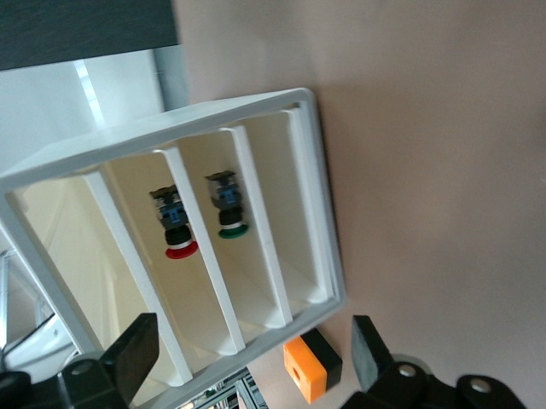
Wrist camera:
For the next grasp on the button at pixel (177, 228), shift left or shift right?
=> The button at pixel (177, 228)? left.
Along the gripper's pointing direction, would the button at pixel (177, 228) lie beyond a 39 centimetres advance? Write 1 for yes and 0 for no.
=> 0
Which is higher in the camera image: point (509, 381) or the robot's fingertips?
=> In the camera image, the robot's fingertips appear higher than point (509, 381).
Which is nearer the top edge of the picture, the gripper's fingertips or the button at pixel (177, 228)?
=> The button at pixel (177, 228) is nearer the top of the picture than the gripper's fingertips.
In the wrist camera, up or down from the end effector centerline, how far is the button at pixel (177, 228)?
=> Go 2.1 centimetres up.
